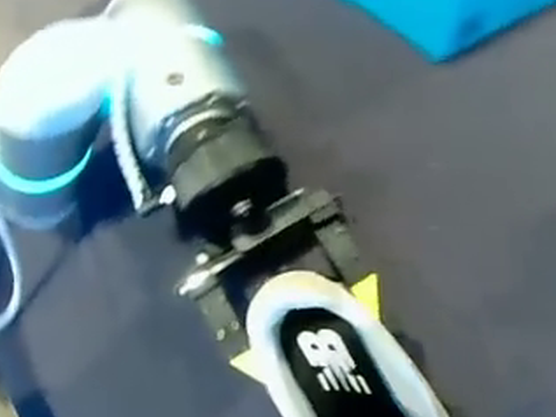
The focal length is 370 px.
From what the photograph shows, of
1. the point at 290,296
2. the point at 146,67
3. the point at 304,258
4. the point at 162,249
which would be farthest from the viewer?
the point at 162,249

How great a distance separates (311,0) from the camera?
425 mm

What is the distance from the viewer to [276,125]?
0.361 m

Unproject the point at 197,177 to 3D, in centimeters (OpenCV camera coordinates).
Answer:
(-4.4, -1.8, 19.9)

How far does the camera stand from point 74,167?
300mm

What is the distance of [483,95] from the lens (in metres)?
0.329

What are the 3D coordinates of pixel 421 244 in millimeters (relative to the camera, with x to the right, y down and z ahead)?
(119, 28, 290)

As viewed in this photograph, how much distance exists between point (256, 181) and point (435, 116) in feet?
0.698

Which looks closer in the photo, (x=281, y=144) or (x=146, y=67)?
(x=146, y=67)

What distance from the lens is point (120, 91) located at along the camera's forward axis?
26.7 cm

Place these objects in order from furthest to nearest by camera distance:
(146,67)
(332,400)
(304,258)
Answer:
(304,258) > (146,67) > (332,400)

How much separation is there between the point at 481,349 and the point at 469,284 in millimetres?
56

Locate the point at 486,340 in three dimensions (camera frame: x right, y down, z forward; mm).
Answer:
(168, 105, 250)

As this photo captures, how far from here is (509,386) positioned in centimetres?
23.2

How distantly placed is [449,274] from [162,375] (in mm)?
271

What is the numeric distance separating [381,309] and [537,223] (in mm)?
166

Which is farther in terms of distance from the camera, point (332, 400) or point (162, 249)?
point (162, 249)

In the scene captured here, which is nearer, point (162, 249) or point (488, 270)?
point (488, 270)

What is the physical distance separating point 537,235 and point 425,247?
0.108 meters

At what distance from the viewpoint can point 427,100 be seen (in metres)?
0.338

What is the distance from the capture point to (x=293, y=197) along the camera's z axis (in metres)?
0.262

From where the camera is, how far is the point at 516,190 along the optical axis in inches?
11.34

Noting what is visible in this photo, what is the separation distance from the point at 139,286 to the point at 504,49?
46.4cm
